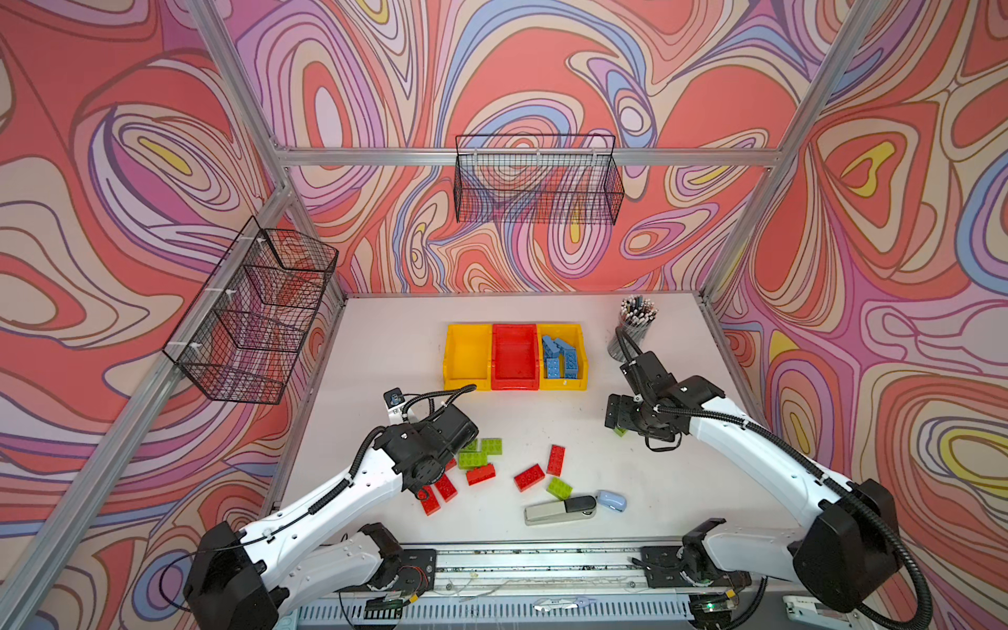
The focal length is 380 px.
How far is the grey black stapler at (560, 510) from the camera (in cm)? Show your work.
Real size ≈ 15.3 cm
Opposite edges: (523, 518), (596, 503)
Size in the image = √((596 - 523)² + (518 - 503)²) = 75 px
Distance from the camera = focal length · real size / size in the image = 380 · 15.3 / 75 = 77.5 cm
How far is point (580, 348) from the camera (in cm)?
102.4
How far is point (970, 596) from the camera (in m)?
0.561
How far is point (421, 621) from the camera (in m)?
0.694
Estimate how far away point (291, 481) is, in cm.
86.6
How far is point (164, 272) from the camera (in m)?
0.636
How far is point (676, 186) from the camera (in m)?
1.025
